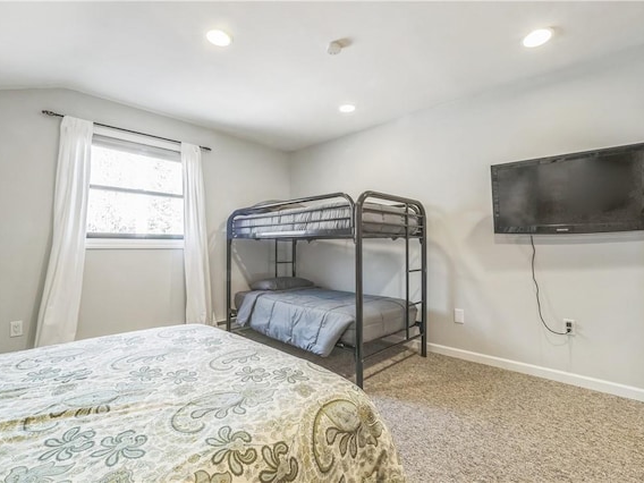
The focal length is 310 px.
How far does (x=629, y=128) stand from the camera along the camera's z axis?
2.11 m

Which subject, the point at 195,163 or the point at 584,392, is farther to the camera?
the point at 195,163

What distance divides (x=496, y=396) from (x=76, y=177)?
367 centimetres

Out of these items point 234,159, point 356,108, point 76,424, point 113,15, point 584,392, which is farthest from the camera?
point 234,159

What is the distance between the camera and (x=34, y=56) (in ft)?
6.53

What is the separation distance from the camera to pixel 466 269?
9.18 ft

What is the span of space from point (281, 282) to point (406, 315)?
1463 millimetres

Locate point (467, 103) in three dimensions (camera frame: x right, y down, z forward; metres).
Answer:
(1.32, -1.25, 2.79)

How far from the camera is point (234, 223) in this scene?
350 centimetres

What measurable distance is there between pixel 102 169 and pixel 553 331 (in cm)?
407

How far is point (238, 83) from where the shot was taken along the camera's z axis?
8.19 ft

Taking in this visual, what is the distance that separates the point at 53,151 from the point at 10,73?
1.92 ft

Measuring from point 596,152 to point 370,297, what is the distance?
202cm

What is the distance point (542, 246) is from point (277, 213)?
2265 millimetres

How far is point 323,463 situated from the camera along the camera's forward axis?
787mm

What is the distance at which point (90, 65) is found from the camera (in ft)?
7.25

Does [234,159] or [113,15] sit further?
[234,159]

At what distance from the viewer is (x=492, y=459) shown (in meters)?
1.50

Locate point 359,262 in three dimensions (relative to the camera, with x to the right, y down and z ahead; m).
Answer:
(0.27, 0.15, 2.22)

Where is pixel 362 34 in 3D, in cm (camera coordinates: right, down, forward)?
(25, -130, 192)

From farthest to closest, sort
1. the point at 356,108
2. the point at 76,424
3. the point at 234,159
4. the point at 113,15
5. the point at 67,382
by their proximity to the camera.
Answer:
1. the point at 234,159
2. the point at 356,108
3. the point at 113,15
4. the point at 67,382
5. the point at 76,424

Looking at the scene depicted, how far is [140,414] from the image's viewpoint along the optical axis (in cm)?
83
